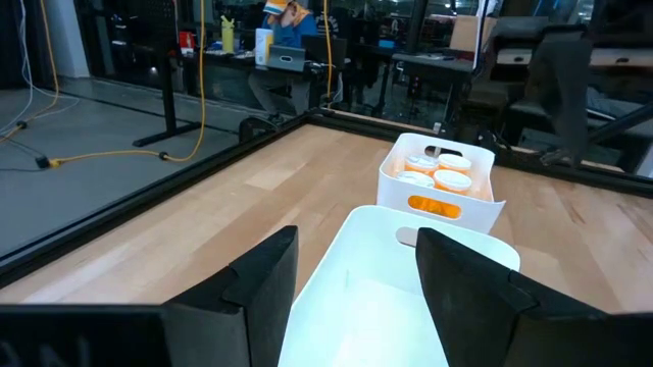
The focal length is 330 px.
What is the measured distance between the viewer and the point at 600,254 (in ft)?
1.399

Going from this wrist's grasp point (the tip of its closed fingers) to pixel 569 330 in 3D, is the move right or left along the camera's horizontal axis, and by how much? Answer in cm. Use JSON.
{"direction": "right", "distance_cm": 2.3}

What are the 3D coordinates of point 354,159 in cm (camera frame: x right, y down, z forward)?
(4.7, -5.1, 62.8)

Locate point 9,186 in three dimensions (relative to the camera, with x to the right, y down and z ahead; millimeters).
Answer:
(-2037, -3, 2084)

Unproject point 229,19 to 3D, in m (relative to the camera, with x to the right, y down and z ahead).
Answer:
(-0.737, -1.222, 2.405)

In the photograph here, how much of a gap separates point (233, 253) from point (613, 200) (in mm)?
669

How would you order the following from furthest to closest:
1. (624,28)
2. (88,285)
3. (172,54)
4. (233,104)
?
(233,104)
(172,54)
(88,285)
(624,28)

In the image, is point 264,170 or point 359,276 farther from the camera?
point 264,170

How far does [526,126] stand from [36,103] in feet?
15.003

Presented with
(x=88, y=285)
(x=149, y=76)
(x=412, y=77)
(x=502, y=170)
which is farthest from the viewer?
(x=149, y=76)

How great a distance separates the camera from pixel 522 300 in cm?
6.1

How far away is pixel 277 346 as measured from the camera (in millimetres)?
84

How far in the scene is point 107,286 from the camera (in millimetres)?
287

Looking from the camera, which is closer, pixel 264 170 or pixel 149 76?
pixel 264 170

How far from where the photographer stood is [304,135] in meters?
0.727

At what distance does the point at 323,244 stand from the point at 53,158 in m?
2.953

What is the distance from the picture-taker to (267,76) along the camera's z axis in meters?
2.365

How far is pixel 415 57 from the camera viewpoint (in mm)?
1261

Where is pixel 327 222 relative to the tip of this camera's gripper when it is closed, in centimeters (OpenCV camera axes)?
(-1.3, 2.7, 31.1)

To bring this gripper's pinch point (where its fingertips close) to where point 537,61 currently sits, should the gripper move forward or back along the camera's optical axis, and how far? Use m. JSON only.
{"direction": "forward", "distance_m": 0.115}

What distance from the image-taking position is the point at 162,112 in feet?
11.963

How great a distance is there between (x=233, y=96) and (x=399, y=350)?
12.583ft

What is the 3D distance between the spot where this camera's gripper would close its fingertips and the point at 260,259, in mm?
40

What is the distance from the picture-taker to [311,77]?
223.3 centimetres

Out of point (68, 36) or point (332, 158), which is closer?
point (332, 158)

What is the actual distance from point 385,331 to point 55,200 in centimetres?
242.6

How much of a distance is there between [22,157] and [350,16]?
2763 millimetres
